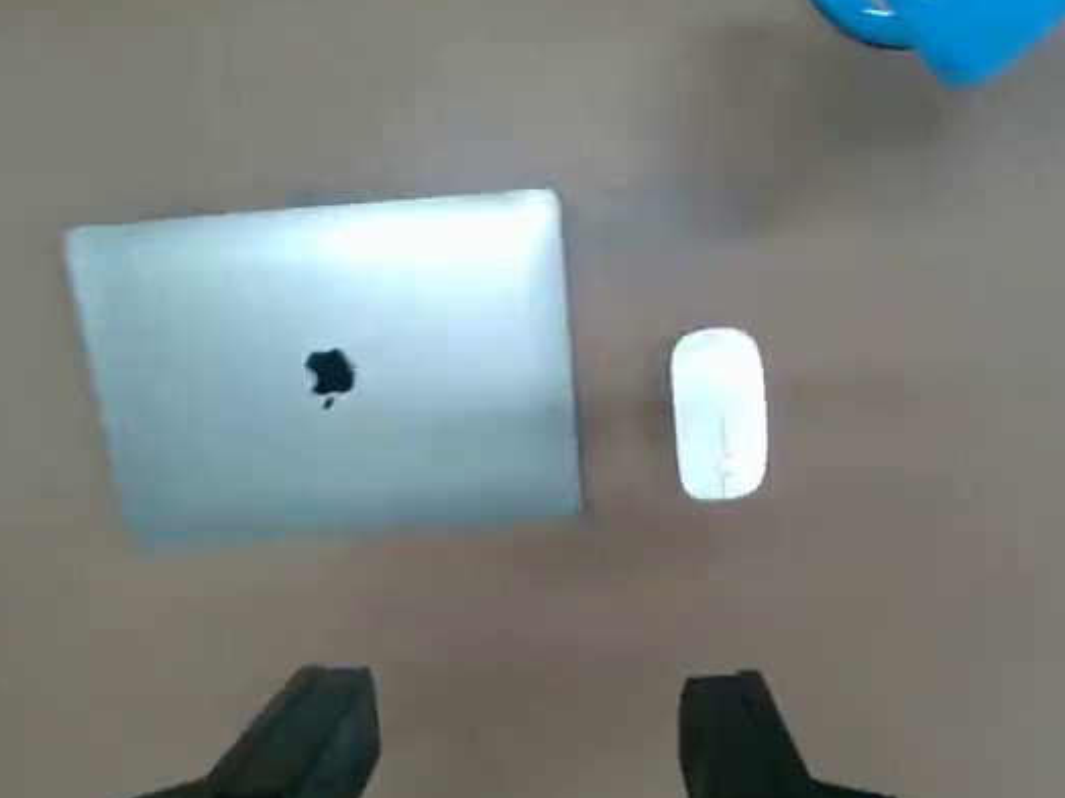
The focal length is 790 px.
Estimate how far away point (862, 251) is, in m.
0.500
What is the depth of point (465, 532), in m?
0.532
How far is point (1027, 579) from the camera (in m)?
0.547
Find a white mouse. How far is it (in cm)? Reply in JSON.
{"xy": [715, 367], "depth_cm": 50.2}
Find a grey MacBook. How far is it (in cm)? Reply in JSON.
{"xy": [330, 371], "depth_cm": 50.1}
